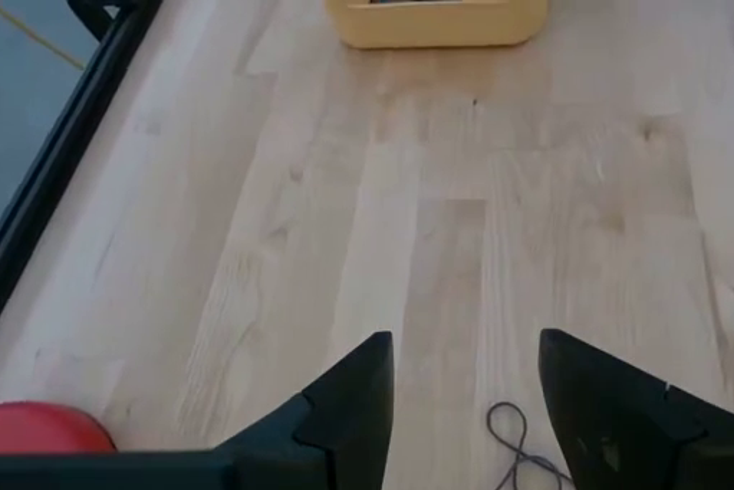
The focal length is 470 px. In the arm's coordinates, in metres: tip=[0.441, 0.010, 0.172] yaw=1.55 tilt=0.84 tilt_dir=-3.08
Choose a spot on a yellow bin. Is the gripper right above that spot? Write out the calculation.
Yellow bin: at (510, 26)
Spot straight below the gripper: (468, 442)
Offset right in the image ≈ 0.050 m
Offset up in the image ≈ 0.303 m
Image right, in the arm's axes = (cos(yaw), sin(yaw)) = (cos(1.55), sin(1.55)) = (0.021, 1.000)
Image up, in the arm's axes = (-sin(yaw), cos(yaw)) = (-1.000, 0.021)
Move = offset right × image right + offset up × image up = 0.050 × (0.021, 1.000) + 0.303 × (-1.000, 0.021) = (-0.302, 0.056) m
Target = tip + move = (0.441, 0.010) + (-0.302, 0.056) = (0.139, 0.066) m
Length of the move = √((-0.302)² + 0.056²) = 0.307 m
Lined up (within 0.02 m)? 0.307 ≥ 0.02, so no
